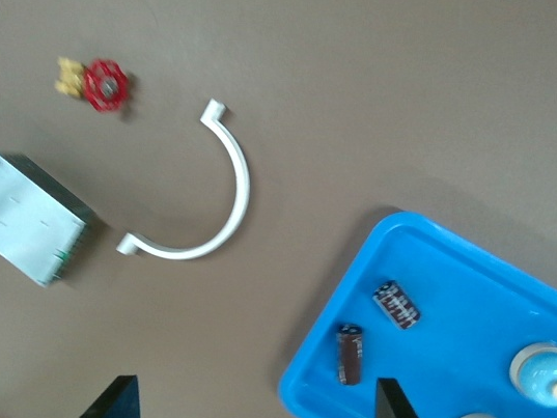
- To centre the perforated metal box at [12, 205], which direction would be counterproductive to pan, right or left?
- right
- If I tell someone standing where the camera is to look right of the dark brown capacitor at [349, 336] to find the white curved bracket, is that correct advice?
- no
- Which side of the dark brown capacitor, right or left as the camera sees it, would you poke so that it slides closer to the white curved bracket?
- right
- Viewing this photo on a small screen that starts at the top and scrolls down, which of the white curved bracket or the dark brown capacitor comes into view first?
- the white curved bracket
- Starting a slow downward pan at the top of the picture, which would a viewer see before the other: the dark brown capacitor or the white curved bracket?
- the white curved bracket
